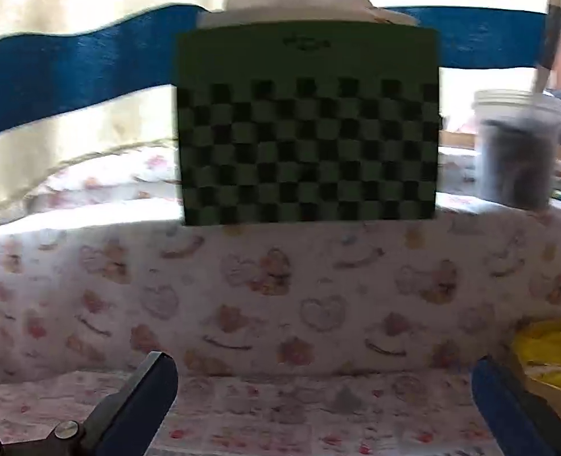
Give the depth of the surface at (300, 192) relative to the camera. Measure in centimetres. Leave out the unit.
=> 22.3
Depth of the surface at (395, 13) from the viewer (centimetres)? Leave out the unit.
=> 20.6
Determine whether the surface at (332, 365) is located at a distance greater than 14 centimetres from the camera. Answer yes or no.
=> yes
